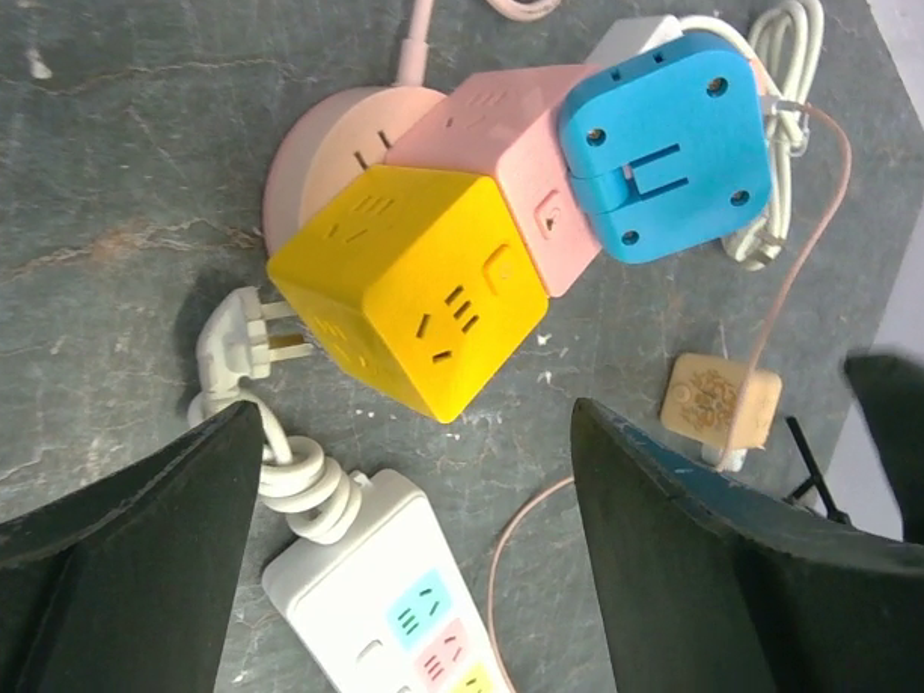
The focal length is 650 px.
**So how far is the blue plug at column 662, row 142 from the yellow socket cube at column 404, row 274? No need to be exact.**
9 centimeters

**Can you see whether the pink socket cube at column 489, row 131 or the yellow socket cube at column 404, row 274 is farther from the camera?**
The pink socket cube

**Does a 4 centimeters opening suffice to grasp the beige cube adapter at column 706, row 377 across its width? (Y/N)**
N

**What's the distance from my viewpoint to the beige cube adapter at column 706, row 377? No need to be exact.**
45 centimeters

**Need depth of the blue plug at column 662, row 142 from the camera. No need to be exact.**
20 centimeters

